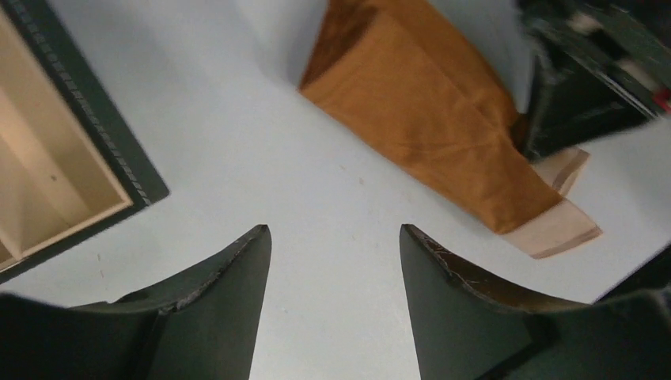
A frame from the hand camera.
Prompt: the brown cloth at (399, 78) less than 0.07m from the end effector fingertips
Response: No.

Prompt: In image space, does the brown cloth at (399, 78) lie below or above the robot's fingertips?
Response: Above.

